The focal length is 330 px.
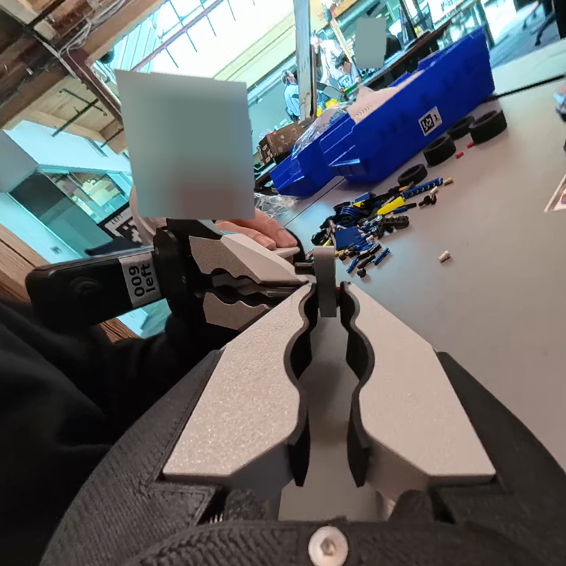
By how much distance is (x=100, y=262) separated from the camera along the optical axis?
0.252 m

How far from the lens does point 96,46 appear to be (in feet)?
15.331

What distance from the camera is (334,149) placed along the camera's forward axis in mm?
774

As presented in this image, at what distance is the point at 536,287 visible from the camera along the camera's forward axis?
192 mm

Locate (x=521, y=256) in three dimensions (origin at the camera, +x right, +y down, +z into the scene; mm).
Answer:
(173, -19, 222)

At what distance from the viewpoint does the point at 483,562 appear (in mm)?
41

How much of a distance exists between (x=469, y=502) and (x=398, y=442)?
0.016 metres

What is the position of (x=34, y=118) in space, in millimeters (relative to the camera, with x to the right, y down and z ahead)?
(-3563, -2367, 5767)

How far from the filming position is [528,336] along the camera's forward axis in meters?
0.169

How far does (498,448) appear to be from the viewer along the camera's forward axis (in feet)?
0.196

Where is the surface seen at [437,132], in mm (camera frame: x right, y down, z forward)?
(282, -267, 592)

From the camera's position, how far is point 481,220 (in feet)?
0.962

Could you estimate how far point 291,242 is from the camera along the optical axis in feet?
0.831

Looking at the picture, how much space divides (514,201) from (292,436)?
318 mm

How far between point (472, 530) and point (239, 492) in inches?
1.59
